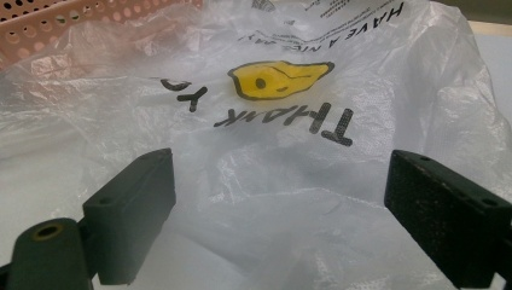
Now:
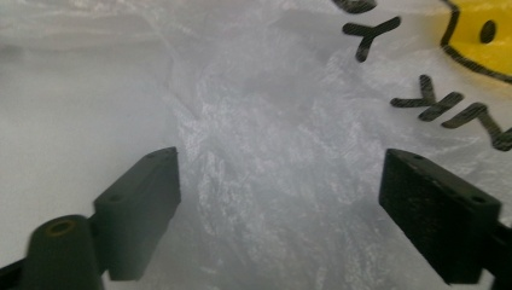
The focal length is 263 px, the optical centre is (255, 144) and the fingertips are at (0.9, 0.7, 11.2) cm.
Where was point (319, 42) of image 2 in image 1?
[166, 108]
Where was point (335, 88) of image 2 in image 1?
[182, 128]
